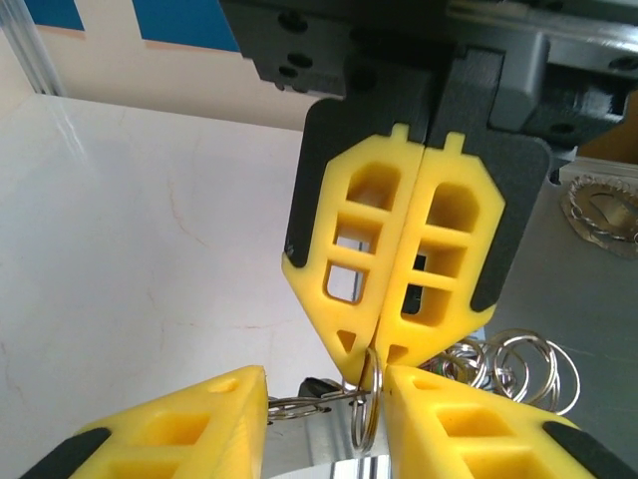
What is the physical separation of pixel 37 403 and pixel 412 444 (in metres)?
0.49

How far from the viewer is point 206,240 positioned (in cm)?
57.7

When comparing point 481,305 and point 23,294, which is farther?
point 23,294

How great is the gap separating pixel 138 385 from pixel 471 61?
0.47m

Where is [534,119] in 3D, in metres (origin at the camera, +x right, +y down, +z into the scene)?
(0.059, -0.033, 0.107)

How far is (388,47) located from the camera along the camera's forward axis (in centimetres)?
8.7

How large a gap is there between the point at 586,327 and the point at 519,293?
0.09 m

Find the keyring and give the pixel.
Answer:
[366, 404]

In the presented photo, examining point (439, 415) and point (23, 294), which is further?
point (23, 294)

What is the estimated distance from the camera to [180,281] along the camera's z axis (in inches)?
20.75

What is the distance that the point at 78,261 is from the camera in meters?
0.54

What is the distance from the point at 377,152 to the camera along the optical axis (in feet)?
0.28

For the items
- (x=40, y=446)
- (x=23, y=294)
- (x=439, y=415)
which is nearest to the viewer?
(x=439, y=415)

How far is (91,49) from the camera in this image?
748 millimetres

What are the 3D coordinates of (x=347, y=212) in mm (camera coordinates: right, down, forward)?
(6, -6, 90)

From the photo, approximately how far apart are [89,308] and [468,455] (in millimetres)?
538

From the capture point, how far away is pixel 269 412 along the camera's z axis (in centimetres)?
10.5

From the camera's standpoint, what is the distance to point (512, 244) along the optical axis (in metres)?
0.09
